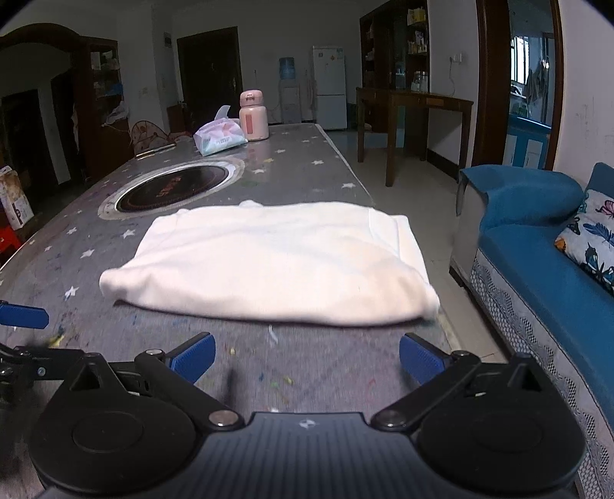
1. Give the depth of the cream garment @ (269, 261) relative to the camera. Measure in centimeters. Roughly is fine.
23 centimeters.
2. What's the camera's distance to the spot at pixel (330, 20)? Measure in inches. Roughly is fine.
133 inches.
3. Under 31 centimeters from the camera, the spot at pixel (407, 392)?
Yes.
